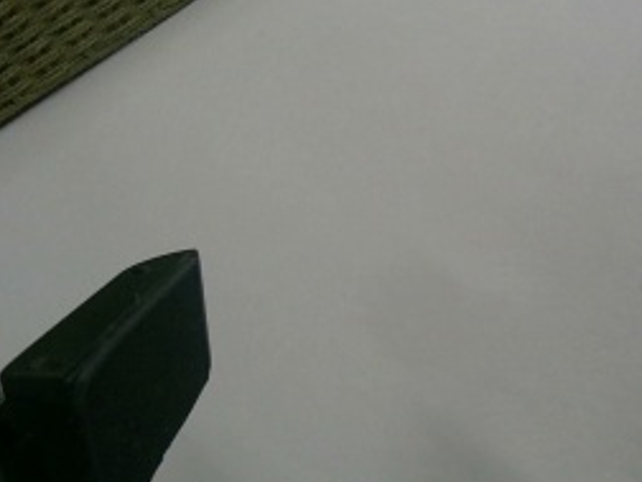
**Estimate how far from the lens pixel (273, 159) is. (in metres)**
0.302 metres

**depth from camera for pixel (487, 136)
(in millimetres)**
262 millimetres

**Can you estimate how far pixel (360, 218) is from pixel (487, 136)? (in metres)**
0.074 metres

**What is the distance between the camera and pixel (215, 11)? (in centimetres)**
41.2 centimetres

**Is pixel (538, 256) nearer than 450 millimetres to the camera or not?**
yes

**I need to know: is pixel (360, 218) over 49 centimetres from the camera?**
no

